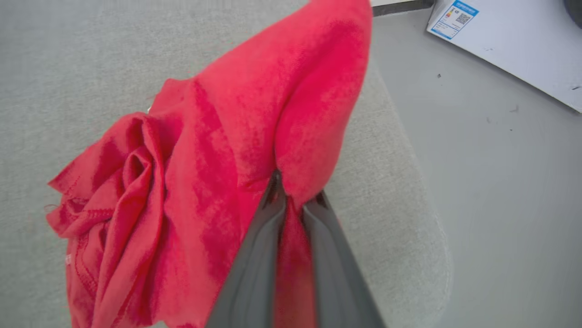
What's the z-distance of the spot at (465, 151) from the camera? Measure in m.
Maybe 0.597 m.
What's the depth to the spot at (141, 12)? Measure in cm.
Its depth is about 22.2 cm.
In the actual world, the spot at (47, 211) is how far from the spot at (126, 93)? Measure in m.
Looks like 0.112 m.
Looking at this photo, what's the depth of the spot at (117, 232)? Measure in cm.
Somewhere near 12.7 cm.
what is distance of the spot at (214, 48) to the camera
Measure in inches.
I'd estimate 8.5 in.
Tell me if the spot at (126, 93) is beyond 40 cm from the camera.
no
